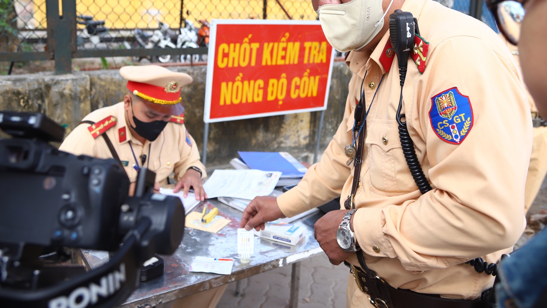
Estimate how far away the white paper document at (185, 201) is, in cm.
229.7
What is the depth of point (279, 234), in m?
1.911
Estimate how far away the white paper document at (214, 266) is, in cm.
168.8
